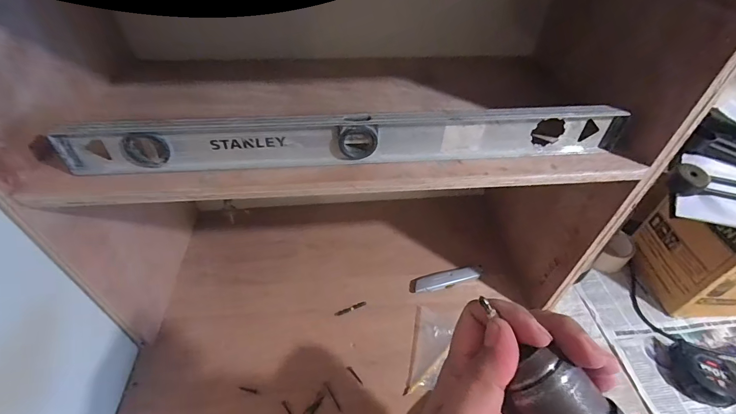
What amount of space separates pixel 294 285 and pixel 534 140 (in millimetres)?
500

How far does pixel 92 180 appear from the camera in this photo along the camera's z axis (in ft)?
1.24

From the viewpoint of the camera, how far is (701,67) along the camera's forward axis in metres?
0.35

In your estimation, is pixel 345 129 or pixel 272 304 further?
pixel 272 304

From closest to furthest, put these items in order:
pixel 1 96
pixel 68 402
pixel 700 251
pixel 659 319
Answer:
1. pixel 1 96
2. pixel 68 402
3. pixel 700 251
4. pixel 659 319

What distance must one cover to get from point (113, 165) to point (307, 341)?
0.41 m

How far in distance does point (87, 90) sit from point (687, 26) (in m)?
0.71

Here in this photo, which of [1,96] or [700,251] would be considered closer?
[1,96]

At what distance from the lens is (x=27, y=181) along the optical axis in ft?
1.23

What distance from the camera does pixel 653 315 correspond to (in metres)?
0.68

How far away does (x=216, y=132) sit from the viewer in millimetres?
378

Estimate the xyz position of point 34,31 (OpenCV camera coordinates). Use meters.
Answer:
(-0.377, -0.198, 0.406)

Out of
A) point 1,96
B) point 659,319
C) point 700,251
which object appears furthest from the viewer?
point 659,319

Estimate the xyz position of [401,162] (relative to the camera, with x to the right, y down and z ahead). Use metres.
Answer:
(0.039, -0.052, 0.421)

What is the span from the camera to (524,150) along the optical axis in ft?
1.41

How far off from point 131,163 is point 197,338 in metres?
0.36

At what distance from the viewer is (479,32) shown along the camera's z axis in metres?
0.62

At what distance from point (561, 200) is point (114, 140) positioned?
0.62 meters

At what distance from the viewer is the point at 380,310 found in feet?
2.21

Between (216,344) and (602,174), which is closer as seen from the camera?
(602,174)

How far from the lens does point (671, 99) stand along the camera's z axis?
39.2 centimetres

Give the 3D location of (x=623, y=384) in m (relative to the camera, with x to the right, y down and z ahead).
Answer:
(0.425, 0.296, 0.598)

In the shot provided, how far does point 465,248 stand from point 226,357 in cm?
55.5
